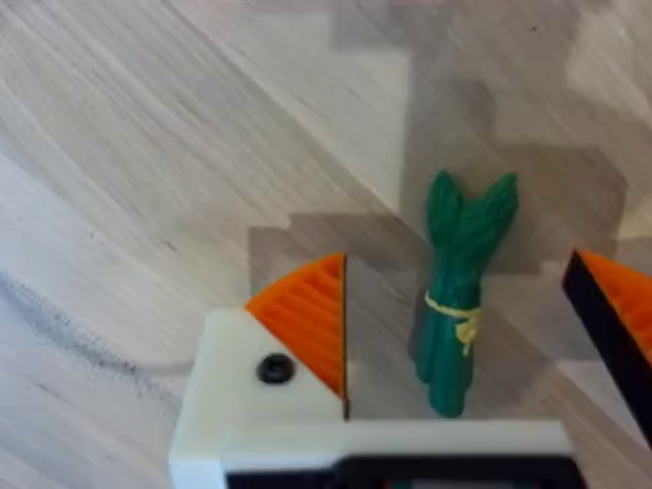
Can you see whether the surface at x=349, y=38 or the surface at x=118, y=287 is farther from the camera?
surface at x=118, y=287

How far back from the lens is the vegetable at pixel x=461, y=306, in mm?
196

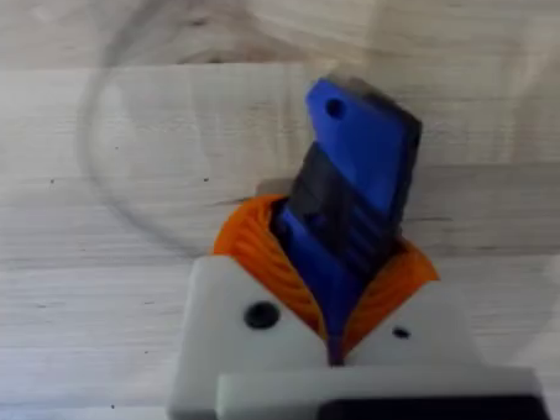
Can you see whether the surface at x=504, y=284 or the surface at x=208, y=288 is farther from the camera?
surface at x=504, y=284

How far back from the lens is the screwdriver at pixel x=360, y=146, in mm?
165

